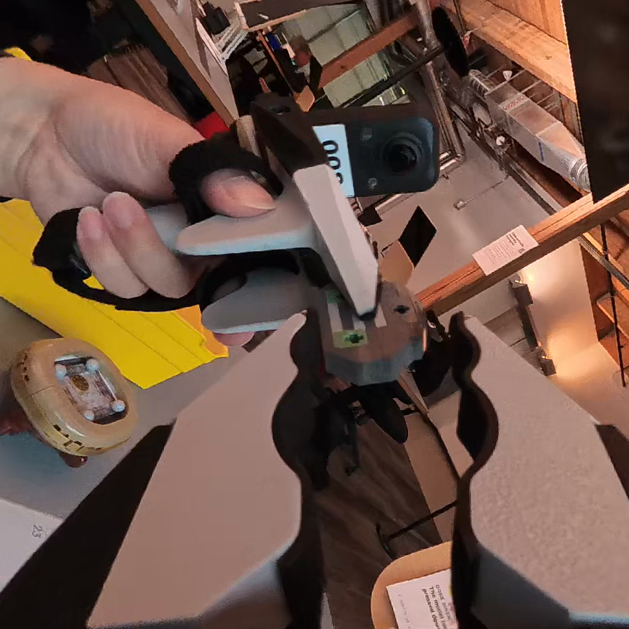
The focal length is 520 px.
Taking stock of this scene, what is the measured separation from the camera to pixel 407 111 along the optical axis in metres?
0.277

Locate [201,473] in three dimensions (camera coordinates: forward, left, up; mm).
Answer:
(85, 17, -26)

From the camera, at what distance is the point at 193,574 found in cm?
6.9

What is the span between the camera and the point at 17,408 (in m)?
0.418

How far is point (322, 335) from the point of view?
0.154 meters

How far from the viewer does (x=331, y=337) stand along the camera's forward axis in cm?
15.3

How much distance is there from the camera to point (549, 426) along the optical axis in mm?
85

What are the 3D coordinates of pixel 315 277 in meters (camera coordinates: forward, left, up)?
(0.212, -0.003, 0.013)

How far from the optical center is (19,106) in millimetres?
245

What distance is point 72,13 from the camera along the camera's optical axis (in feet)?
6.038

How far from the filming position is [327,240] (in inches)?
6.65
